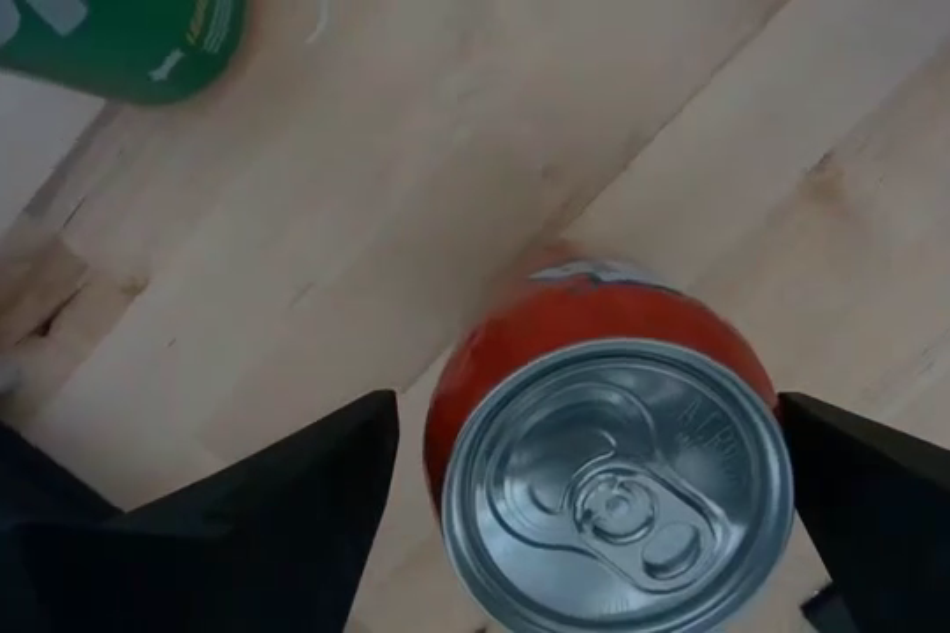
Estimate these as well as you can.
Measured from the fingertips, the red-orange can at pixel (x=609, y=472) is 0.021m away.
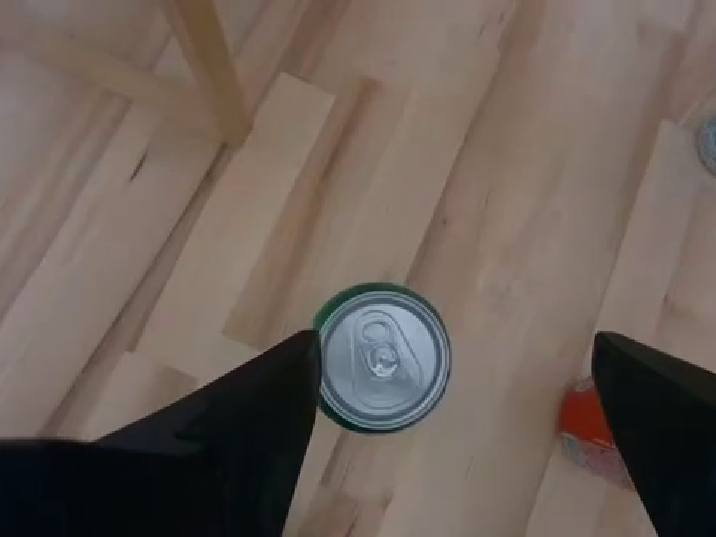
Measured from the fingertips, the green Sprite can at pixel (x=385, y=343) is 0.088m away.
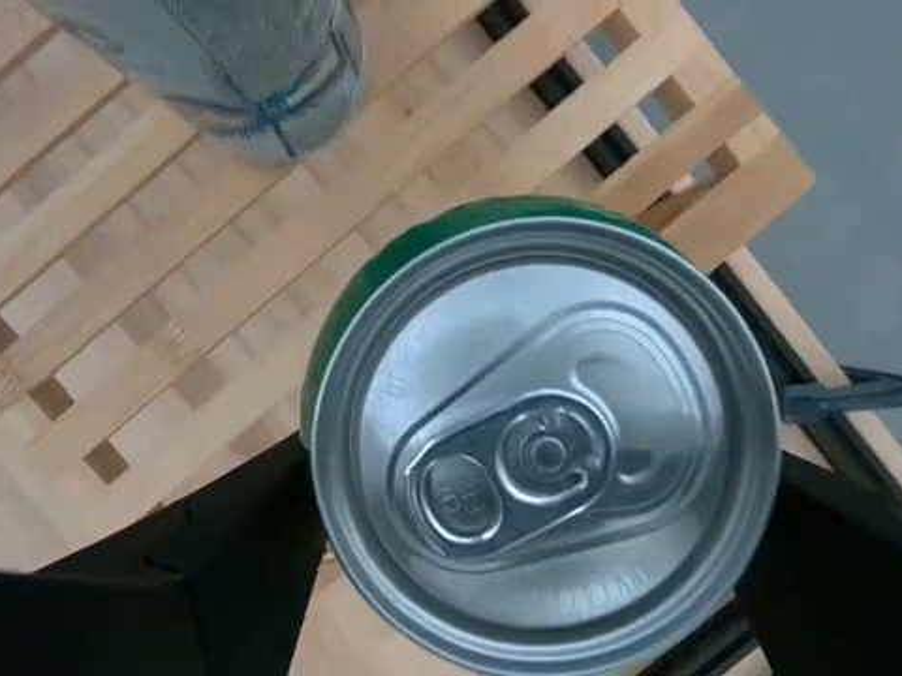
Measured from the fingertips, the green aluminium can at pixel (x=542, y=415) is 0.029m away.
